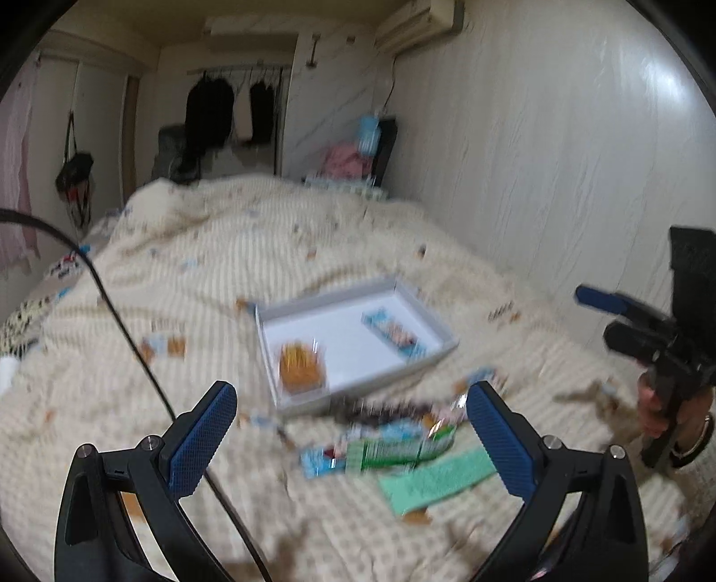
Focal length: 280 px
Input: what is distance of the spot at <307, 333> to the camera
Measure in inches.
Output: 17.6
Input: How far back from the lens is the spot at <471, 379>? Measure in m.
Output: 0.337
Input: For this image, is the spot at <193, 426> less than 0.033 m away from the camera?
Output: no
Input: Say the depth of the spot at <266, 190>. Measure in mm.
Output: 1084
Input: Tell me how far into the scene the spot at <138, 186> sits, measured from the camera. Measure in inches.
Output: 77.1
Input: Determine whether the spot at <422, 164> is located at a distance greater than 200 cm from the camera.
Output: no
